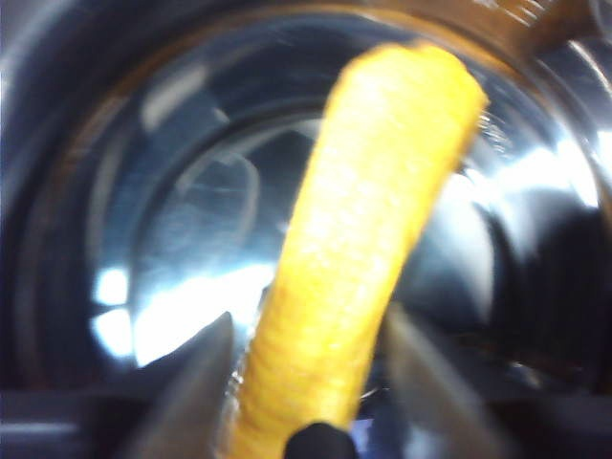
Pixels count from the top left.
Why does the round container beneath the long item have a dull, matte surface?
The surface of the container is not matte; it is shiny and shows bright reflections.
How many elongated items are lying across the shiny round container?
Only one
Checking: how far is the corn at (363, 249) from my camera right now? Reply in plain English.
From the lens, the corn at (363, 249) is about 10.6 cm away.
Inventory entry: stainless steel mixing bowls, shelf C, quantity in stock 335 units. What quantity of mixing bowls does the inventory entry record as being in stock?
The inventory entry records 335 units in stock.
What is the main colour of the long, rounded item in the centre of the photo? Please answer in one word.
Yellow
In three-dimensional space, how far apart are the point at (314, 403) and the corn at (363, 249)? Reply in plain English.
The distance from the point at (314, 403) to the corn at (363, 249) is 3.9 cm.
